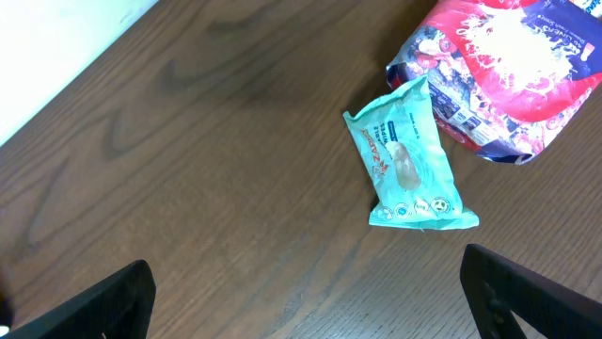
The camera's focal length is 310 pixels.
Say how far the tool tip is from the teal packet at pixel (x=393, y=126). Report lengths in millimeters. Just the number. 188
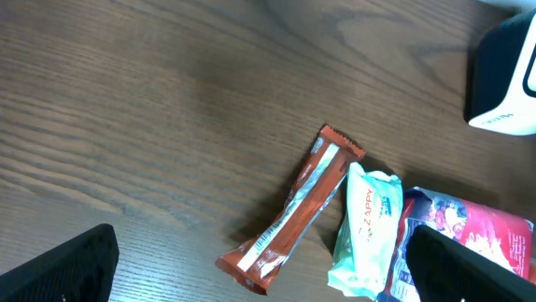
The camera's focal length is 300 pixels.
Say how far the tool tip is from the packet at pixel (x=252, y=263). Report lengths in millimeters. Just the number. 176
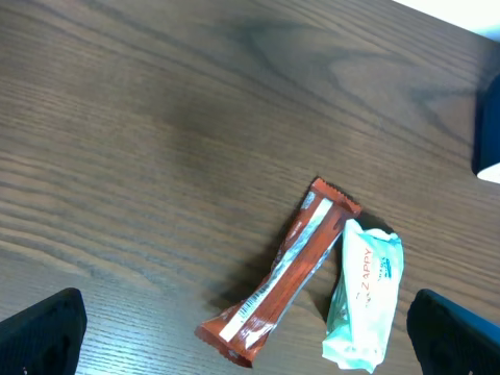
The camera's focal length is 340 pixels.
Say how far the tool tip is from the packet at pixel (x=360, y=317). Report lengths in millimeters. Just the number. 202
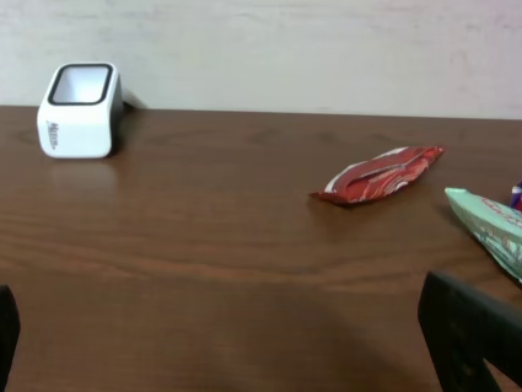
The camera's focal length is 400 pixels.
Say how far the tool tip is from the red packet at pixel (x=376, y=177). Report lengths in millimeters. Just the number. 354
